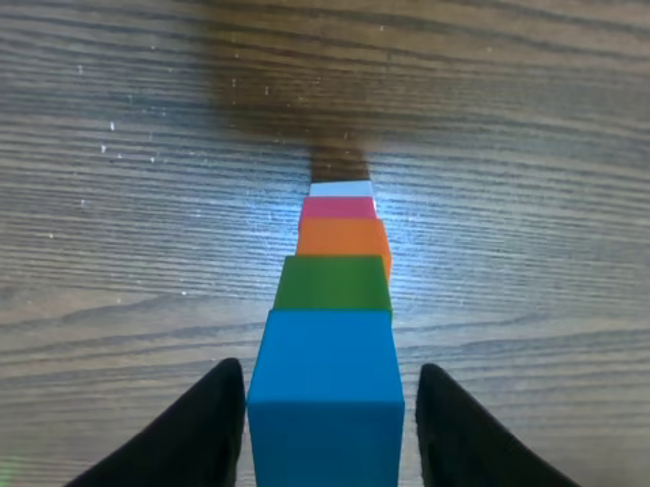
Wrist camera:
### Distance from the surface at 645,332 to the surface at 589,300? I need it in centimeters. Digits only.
3.7

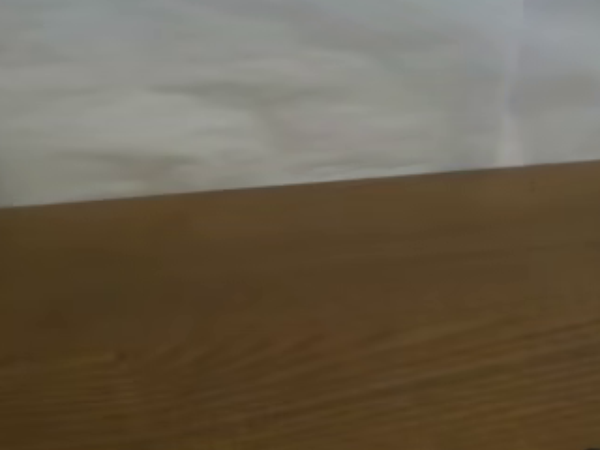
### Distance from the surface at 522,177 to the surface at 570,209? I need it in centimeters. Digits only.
8.0

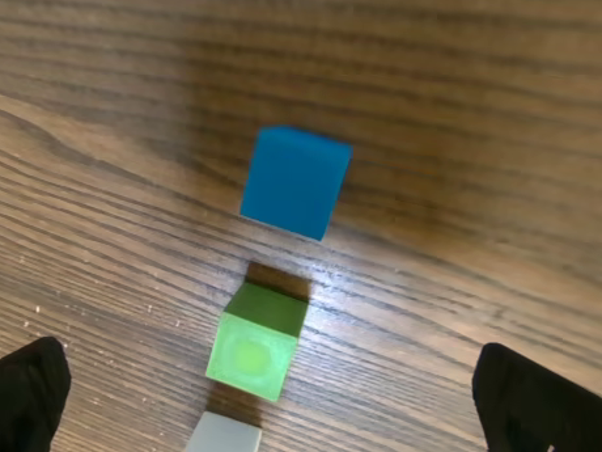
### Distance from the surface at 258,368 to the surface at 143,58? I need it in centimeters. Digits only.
11.2

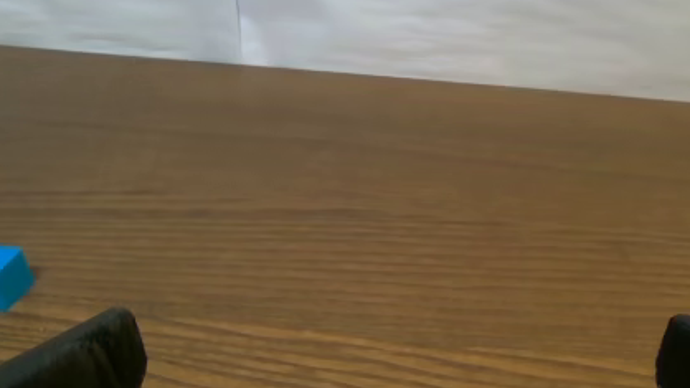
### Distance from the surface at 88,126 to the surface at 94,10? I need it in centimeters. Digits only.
20.4

